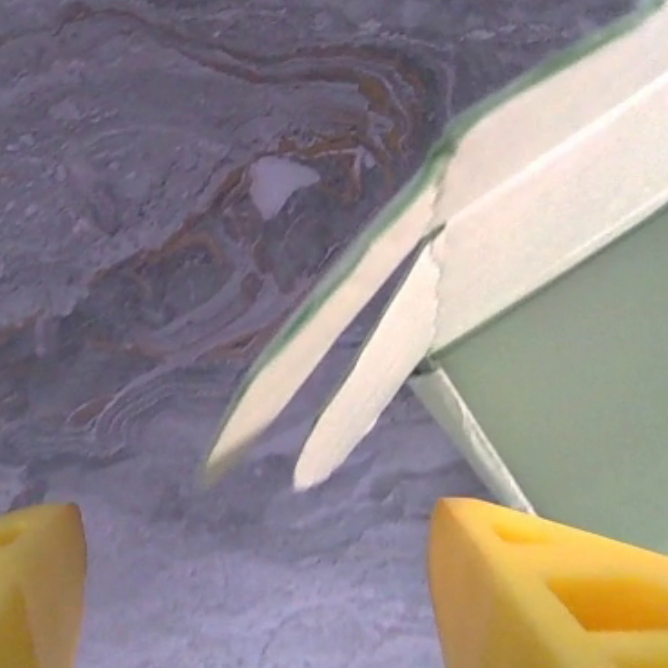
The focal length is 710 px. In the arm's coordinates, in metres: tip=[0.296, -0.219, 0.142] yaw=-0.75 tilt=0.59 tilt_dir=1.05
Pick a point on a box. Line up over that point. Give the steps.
Box: at (641, 310)
Where the gripper would land: (315, 441)
Gap right in the picture ≈ 0.095 m
Gap up in the picture ≈ 0.038 m
Picture right, in the arm's axes = (cos(yaw), sin(yaw)) = (cos(-0.75), sin(-0.75)) = (0.732, -0.682)
Picture up, in the arm's axes = (-sin(yaw), cos(yaw)) = (0.682, 0.732)
Move = gap right × picture right + gap up × picture up = 0.095 × (0.732, -0.682) + 0.038 × (0.682, 0.732) = (0.095, -0.037) m
Target = tip + move = (0.296, -0.219) + (0.095, -0.037) = (0.391, -0.256) m
Length of the move = √(0.095² + (-0.037)²) = 0.102 m
Lined up before the move (within 0.02 m)? 0.102 ≥ 0.02, so no
